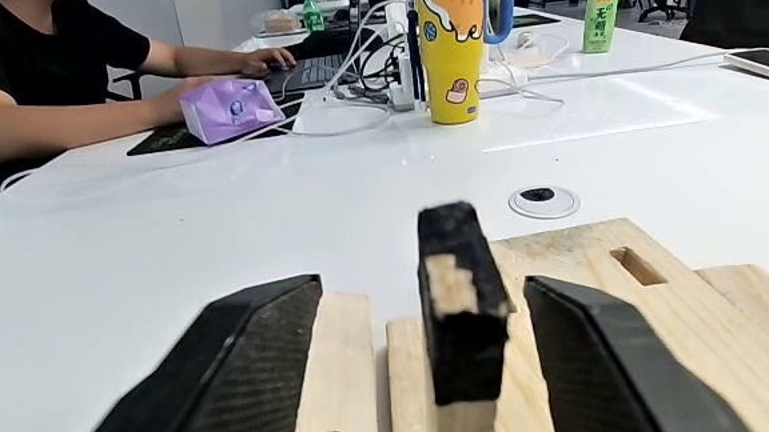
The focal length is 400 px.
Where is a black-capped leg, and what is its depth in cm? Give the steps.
Location: (461, 300)
Opposite edges: (430, 378), (502, 373)
Span in the image = √((502 − 430)² + (378 − 373)²) = 72 px
True span ≈ 1.2 cm
Distance from the camera = focal length × true span ÷ span in the image = 400 × 1.2 ÷ 72 = 6.7 cm
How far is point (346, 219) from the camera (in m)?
0.366
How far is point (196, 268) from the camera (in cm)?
32.2
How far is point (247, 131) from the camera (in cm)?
60.8
